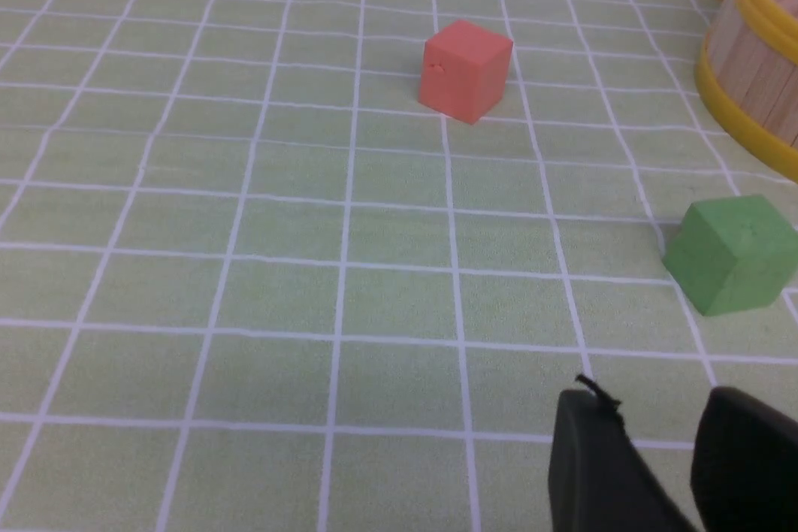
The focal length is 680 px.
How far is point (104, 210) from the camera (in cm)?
29.7
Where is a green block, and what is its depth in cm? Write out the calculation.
Position in the image: (736, 251)
Edges: (689, 209), (775, 299)
Span in pixels = √((775 − 689)² + (299 − 209)²) = 124 px
Actual span ≈ 5.2 cm
Depth = focal length × actual span ÷ span in pixels = 680 × 5.2 ÷ 124 = 28.5 cm
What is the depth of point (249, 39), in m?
0.413
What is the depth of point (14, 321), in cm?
25.1
